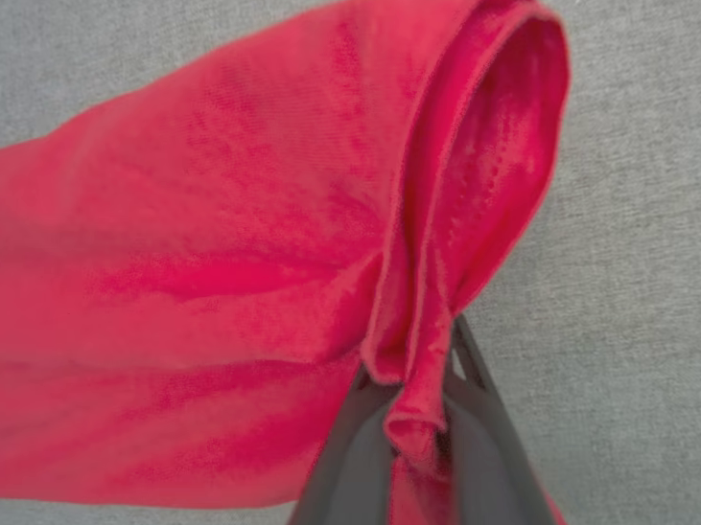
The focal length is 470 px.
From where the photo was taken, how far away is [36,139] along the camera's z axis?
0.623ft

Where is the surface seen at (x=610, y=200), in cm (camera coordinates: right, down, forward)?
(7.3, -1.8, 12.6)

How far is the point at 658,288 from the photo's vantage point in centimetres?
12.3

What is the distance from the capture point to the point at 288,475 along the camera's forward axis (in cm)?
15.2

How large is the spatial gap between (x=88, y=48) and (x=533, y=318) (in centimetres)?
18.8

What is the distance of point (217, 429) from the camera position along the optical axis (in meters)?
0.160

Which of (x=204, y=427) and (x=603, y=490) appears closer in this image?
(x=603, y=490)

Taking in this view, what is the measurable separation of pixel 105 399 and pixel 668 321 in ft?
0.611

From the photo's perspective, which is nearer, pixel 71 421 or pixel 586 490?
pixel 586 490

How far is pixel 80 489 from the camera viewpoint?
0.606 ft

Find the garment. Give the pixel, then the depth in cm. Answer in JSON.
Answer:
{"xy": [175, 294], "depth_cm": 15.2}

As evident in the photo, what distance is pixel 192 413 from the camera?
0.164 meters

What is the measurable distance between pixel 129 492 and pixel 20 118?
0.151m

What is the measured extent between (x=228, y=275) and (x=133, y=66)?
0.303 feet

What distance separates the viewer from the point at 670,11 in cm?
12.2

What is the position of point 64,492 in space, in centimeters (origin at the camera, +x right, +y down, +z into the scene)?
(-10.9, 8.8, 18.8)

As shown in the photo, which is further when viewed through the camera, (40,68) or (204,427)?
(40,68)

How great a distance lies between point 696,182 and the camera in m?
0.119
